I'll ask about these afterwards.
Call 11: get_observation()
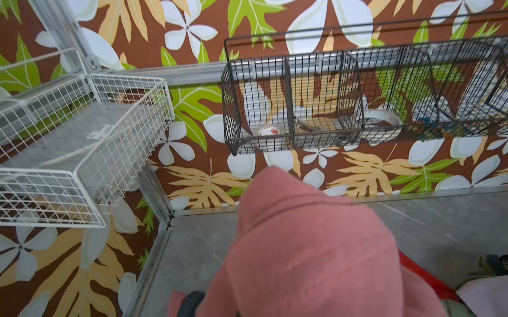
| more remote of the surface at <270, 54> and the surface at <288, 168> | the surface at <288, 168> |
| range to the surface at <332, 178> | 60 centimetres |
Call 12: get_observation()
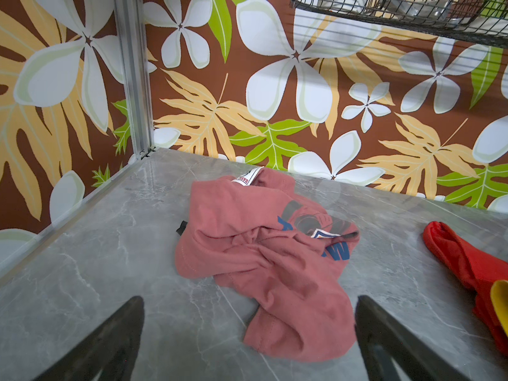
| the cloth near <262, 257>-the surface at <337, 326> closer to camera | the surface at <337, 326> |
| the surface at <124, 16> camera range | 38 centimetres |
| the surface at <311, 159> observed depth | 52 centimetres |
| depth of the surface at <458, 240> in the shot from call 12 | 32 centimetres |
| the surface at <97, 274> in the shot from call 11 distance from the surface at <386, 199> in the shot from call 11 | 75 centimetres |
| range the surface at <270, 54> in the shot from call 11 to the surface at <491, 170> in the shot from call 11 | 72 centimetres |
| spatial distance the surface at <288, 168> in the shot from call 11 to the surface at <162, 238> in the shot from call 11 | 42 centimetres |
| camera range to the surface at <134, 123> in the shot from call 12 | 48 centimetres |
